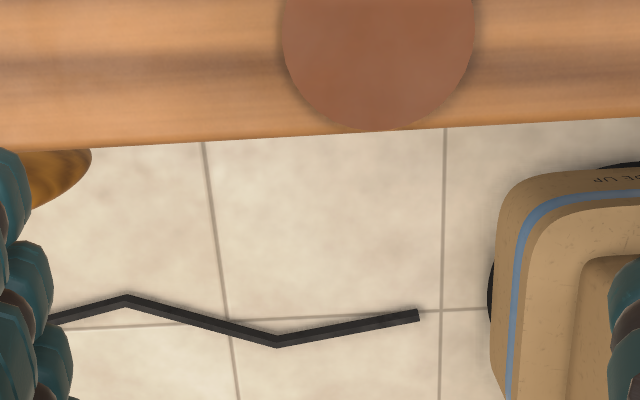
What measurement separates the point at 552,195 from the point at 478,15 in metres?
0.778

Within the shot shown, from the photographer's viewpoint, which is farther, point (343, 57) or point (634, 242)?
point (634, 242)

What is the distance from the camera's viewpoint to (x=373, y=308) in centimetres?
118.6

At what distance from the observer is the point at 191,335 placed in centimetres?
121.0

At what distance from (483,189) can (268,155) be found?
0.417 metres

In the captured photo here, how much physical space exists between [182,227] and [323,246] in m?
0.281

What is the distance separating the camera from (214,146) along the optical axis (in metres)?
1.056

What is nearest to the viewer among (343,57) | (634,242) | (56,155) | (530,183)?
(343,57)

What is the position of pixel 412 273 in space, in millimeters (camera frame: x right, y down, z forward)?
(189, 150, 1155)

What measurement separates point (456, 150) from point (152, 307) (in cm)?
68.2

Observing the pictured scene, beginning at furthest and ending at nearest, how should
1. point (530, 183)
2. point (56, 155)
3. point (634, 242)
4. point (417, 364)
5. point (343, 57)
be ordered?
point (417, 364) > point (530, 183) > point (634, 242) > point (56, 155) > point (343, 57)

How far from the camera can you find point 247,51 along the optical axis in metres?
0.271

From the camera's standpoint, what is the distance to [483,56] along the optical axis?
0.272m

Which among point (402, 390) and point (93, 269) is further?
point (402, 390)

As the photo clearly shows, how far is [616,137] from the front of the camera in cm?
105.0

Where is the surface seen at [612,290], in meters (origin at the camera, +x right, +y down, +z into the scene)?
(0.085, 0.026, 0.165)

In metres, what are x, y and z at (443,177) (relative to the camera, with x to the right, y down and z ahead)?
(0.235, -0.043, 1.079)

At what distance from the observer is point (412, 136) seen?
1049 mm

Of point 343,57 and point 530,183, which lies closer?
point 343,57

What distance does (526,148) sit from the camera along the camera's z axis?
41.64 inches

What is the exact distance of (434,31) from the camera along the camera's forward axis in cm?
26.3

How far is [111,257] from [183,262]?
145 mm

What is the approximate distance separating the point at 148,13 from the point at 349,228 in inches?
34.50
